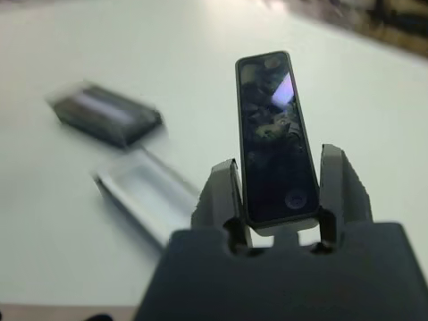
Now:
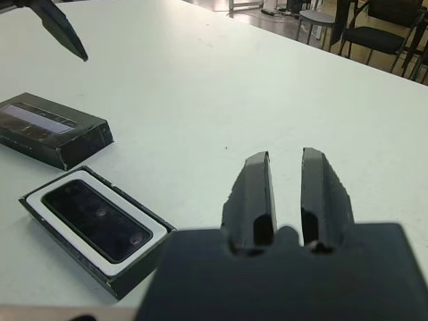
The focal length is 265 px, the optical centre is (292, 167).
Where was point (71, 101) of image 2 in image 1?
[127, 90]
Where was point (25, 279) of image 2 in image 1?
[96, 239]
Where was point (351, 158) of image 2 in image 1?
[380, 149]
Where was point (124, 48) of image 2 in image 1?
[170, 40]
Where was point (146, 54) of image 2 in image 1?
[190, 45]
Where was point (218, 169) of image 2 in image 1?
hidden
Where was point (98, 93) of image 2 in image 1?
[150, 83]
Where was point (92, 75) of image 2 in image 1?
[143, 66]
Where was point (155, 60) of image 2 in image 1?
[198, 51]
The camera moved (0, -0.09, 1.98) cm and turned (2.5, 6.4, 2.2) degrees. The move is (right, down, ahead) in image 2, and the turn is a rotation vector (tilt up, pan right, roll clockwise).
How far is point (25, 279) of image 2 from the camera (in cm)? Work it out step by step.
Match in image 1: (96, 239)
Lens distortion: too large to triangulate
Depth by eye ≈ 16.5 cm
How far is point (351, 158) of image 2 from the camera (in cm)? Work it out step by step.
Match in image 1: (380, 149)
Lens distortion: small
Without the rotation = (380, 149) rotated by (-2.5, -6.4, -2.2) degrees = (348, 158)
Parallax in x = 348 − 351 = -3 px, too small to triangulate
Depth by eye ≈ 32.4 cm
